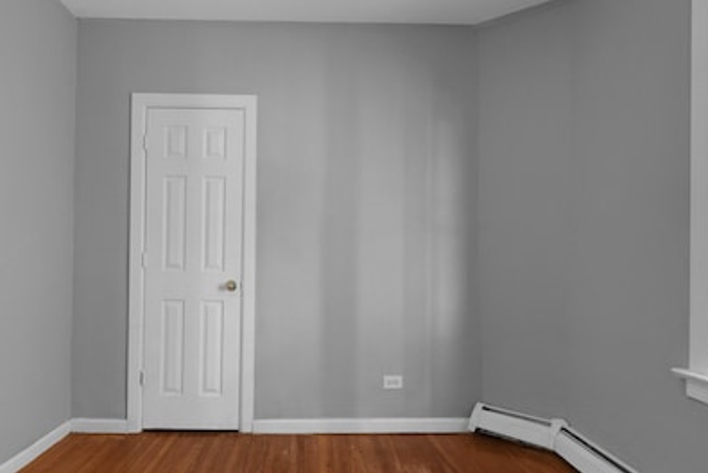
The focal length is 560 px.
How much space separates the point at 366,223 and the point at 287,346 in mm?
998

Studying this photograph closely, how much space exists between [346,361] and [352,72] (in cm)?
197

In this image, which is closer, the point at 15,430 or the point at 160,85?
the point at 15,430

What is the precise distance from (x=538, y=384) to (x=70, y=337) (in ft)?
10.1

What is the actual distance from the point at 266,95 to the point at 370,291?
59.4 inches

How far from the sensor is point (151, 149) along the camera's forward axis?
12.2 feet

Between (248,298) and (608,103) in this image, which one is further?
(248,298)

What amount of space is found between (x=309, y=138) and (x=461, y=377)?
193 centimetres

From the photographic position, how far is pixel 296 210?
381 centimetres

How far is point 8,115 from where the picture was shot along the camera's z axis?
9.44ft

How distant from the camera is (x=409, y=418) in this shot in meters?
3.79

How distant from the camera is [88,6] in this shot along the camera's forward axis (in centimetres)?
356

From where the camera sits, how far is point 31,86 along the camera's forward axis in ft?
10.2

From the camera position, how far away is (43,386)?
3232 millimetres

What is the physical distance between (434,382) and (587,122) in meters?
1.89

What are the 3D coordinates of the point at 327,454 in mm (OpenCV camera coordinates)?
(-168, 1302, 3303)

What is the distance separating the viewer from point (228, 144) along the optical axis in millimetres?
3770

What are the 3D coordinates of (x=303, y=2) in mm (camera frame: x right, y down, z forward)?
(-325, -1464, 3547)

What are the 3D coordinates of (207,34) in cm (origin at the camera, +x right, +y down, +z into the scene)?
(-101, -136, 379)

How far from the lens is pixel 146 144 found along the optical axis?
3.71 meters
